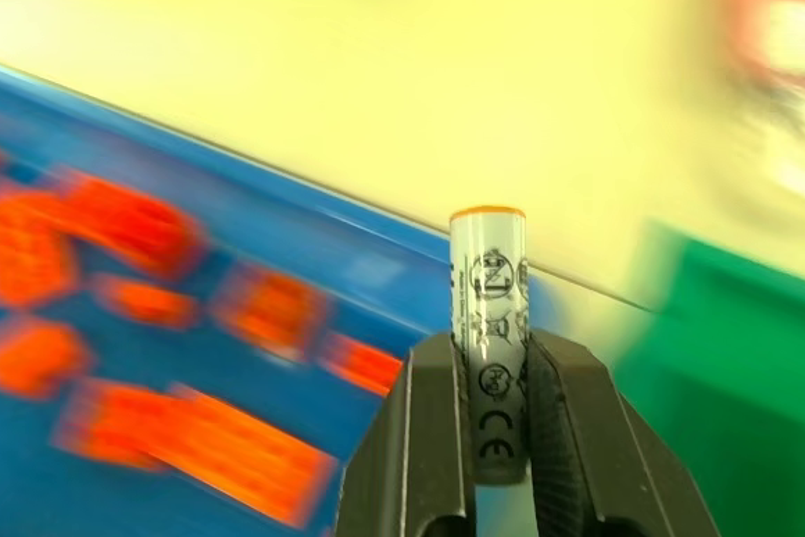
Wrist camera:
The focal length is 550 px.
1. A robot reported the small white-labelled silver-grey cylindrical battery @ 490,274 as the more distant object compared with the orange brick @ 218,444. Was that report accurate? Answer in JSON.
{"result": "no"}
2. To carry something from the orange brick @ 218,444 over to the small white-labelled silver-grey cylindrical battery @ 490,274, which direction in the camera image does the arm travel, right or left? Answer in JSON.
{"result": "right"}
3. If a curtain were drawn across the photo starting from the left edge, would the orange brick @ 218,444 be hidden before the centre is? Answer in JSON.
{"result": "yes"}
